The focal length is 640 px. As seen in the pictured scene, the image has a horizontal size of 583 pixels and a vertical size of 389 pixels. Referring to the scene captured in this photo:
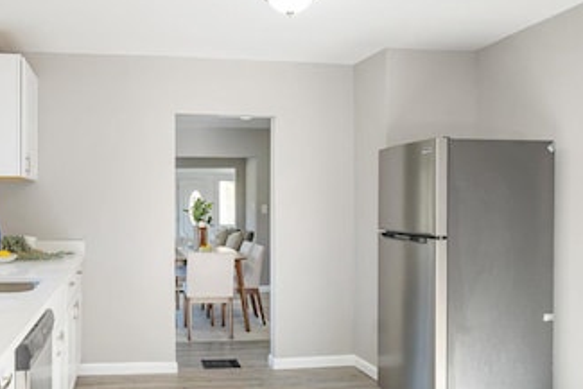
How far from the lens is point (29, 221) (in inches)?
174

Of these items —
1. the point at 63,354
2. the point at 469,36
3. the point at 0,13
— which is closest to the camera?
the point at 63,354

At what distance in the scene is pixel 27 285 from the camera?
9.52 ft

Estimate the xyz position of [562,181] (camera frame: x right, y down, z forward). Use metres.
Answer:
(1.52, -0.06, 3.89)

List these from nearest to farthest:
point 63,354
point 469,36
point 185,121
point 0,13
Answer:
1. point 63,354
2. point 0,13
3. point 469,36
4. point 185,121

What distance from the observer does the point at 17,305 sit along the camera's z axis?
2117 millimetres

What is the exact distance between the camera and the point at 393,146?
437cm

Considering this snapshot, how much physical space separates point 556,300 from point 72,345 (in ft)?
9.28

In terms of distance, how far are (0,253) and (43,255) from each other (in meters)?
0.27

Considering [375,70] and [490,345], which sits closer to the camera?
[490,345]

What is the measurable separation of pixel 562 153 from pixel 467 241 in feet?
2.59

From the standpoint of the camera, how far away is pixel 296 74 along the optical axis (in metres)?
5.02

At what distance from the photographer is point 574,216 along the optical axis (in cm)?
378

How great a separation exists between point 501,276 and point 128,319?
8.42 ft

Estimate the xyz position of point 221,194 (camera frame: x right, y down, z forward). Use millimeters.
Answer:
(-1177, 12, 10518)

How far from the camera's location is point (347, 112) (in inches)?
202

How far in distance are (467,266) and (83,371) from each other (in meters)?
2.76

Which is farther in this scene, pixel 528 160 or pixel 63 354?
pixel 528 160

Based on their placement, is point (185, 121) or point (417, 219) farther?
point (185, 121)

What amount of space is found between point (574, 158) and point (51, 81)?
3.43 metres

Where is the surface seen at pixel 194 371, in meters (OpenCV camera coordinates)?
(-0.74, 1.36, 4.71)

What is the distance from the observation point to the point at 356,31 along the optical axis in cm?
424

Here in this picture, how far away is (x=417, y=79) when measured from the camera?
4.68 meters
